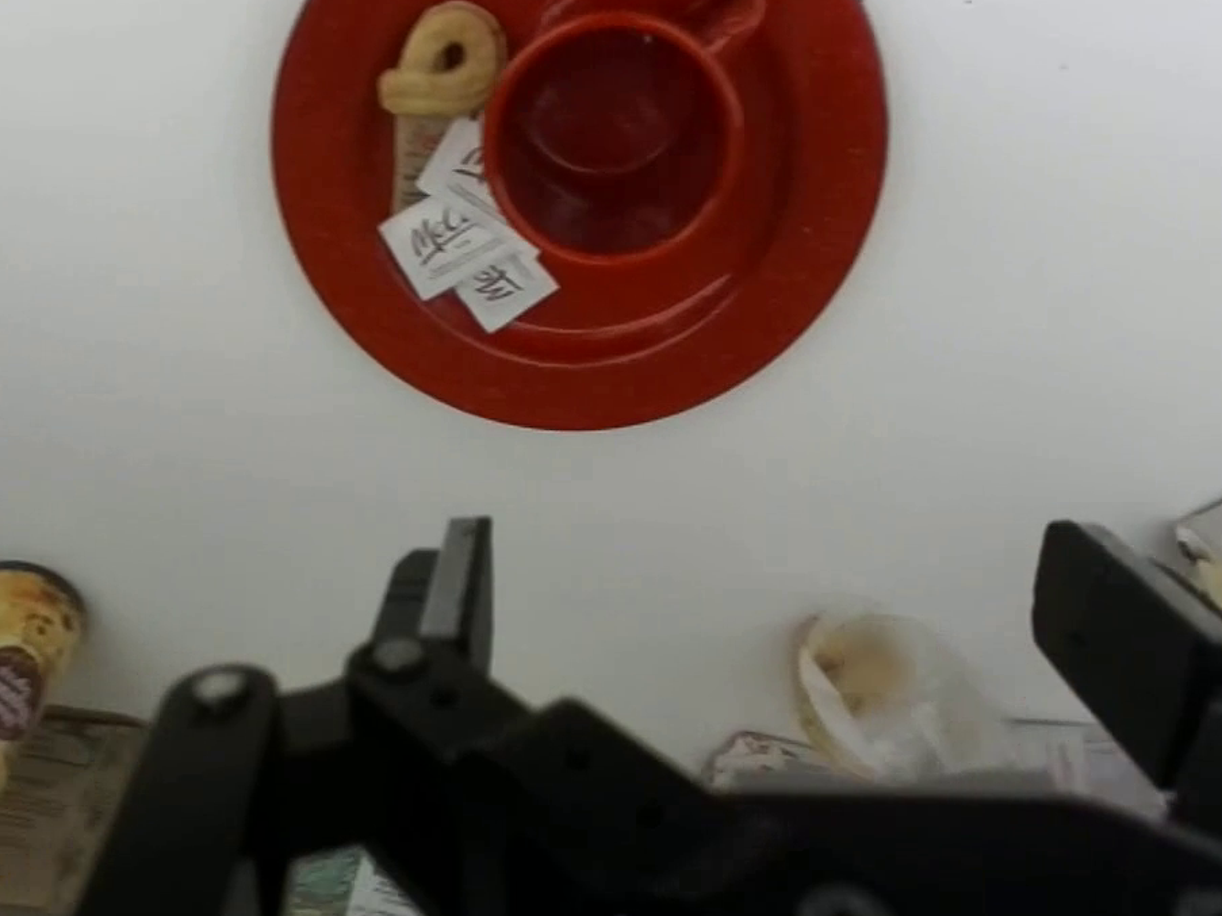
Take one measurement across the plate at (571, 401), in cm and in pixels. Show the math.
Real size ≈ 26.4 cm
Edges: (276, 196), (880, 196)
Apparent size = 880 − 276 = 604 px
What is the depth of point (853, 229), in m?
0.436
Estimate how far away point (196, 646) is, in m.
0.642
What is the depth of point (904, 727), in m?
0.593
